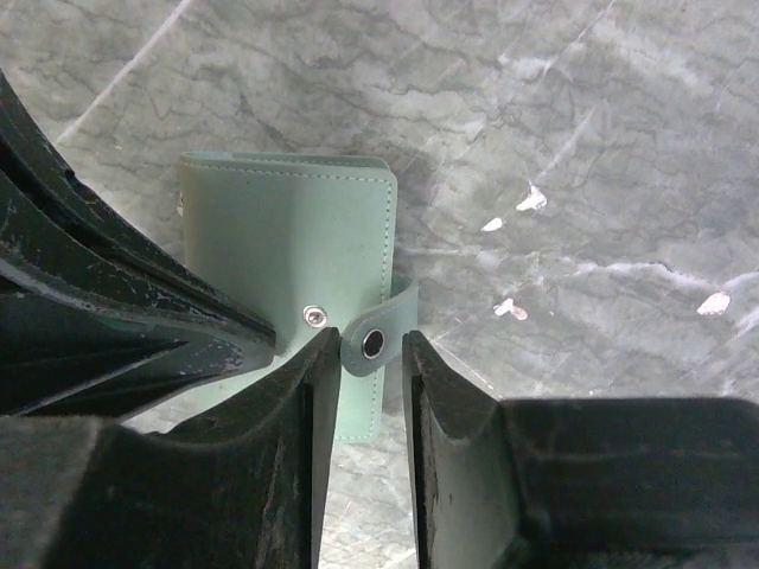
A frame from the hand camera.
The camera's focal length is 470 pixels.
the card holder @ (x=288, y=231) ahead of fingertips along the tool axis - 3 cm
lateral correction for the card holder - left
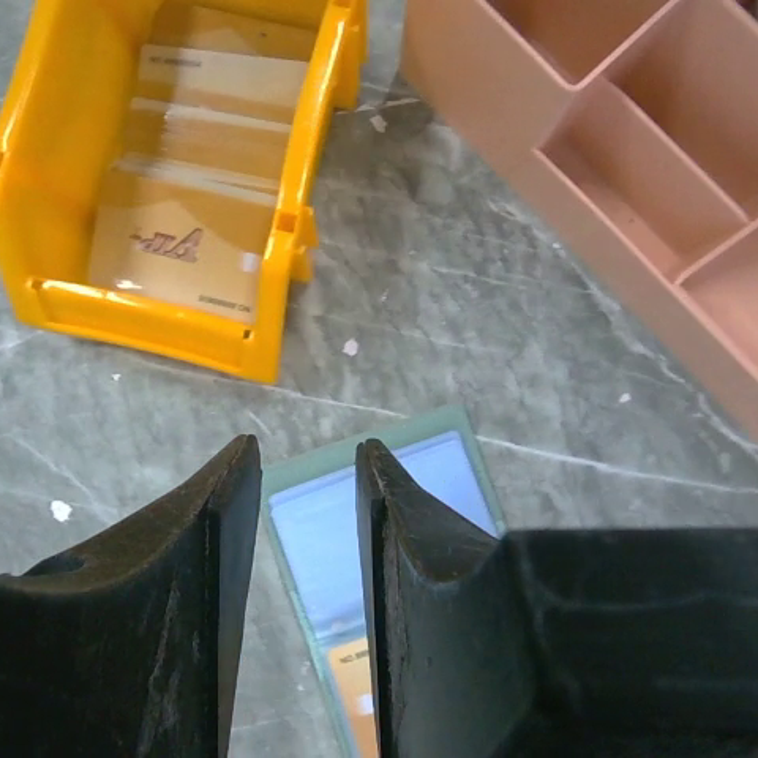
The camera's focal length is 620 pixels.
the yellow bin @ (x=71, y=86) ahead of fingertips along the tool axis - 17 cm
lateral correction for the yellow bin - left
